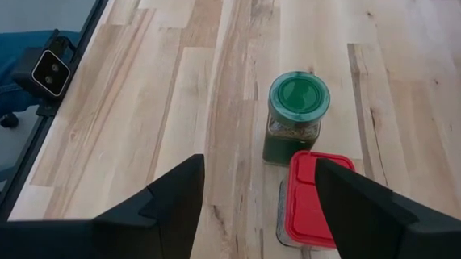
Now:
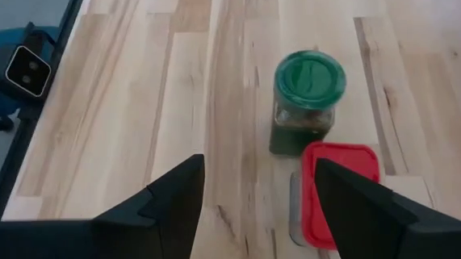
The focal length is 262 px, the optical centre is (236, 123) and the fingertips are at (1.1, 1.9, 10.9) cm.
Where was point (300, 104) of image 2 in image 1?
[291, 116]
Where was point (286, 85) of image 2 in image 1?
[279, 99]
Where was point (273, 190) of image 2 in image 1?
[264, 193]
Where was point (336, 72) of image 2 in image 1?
[323, 91]
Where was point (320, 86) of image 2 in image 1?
[309, 102]
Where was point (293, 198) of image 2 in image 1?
[281, 201]
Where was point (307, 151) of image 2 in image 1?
[294, 158]
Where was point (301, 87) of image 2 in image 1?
[293, 102]
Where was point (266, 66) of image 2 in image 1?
[264, 82]
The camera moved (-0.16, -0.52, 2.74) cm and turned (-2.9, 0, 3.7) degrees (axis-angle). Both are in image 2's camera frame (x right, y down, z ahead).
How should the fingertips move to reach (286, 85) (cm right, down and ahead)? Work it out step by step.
Same point in image 1: (279, 99)
Lens distortion: small, but there's too little parallax to triangulate reliably
Depth ≈ 16.6 cm
Right of the camera = (x − centre x) × depth / focal length = (286 − 236) × 16.6 / 262 = 3.2 cm
Down from the camera = (y − centre y) × depth / focal length = (85 − 123) × 16.6 / 262 = -2.4 cm
From the fingertips = (right, down, depth) − fingertips = (3.2, -2.4, 16.6) − (1.1, 1.9, 10.9) = (2.1, -4.3, 5.7) cm
Is that point where the fingertips would close? no
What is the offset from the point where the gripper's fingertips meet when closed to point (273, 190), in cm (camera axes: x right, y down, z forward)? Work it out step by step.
Same point in image 1: (264, 193)
Lens distortion: small, but there's too little parallax to triangulate reliably
Depth ≈ 24.4 cm
Right of the camera = (x − centre x) × depth / focal length = (273 − 236) × 24.4 / 262 = 3.4 cm
Down from the camera = (y − centre y) × depth / focal length = (190 − 123) × 24.4 / 262 = 6.2 cm
From the fingertips = (right, down, depth) − fingertips = (3.4, 6.2, 24.4) − (1.1, 1.9, 10.9) = (2.3, 4.3, 13.5) cm
Is that point where the fingertips would close? no
